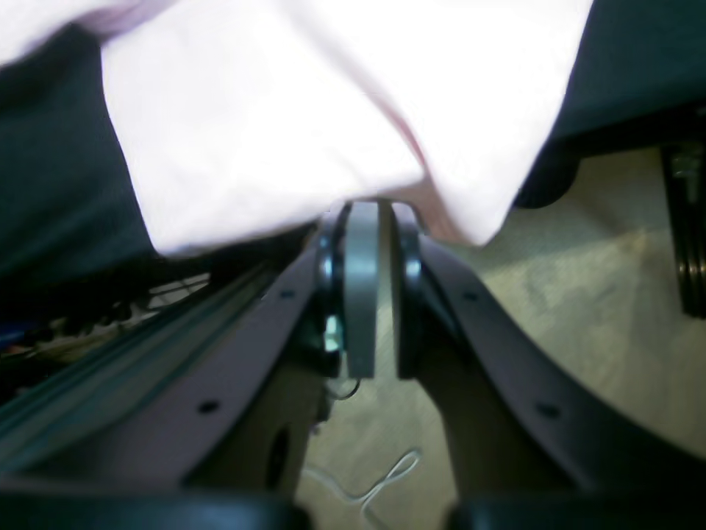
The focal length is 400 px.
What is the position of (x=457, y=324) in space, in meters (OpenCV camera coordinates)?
(0.020, 0.011, 0.074)

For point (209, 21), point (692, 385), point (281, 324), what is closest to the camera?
point (281, 324)

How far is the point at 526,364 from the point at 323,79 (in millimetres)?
152

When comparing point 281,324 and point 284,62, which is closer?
point 281,324

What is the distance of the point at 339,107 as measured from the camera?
17.6 cm

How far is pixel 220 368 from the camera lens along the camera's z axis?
6.6cm

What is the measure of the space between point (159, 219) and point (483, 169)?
14.6 centimetres

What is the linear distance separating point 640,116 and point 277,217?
17.9cm

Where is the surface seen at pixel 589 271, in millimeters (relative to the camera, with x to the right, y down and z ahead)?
(543, 16, 889)

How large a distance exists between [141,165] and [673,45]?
24.7cm

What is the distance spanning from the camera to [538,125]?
0.175 metres

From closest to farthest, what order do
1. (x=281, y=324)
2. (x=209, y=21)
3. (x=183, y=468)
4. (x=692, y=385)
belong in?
(x=183, y=468)
(x=281, y=324)
(x=209, y=21)
(x=692, y=385)

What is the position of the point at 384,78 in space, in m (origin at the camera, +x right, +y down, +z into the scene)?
(0.014, -0.080, 0.173)

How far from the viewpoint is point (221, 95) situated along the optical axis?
0.574 ft

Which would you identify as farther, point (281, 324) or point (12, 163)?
point (12, 163)

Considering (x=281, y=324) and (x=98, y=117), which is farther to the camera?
(x=98, y=117)

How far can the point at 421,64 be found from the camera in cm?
17.2

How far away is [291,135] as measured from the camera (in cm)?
17.9

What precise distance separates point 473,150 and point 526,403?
142 mm

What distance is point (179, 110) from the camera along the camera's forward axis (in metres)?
0.176

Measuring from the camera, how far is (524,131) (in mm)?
175

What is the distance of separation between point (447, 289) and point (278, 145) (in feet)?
0.407

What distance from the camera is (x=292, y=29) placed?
171mm
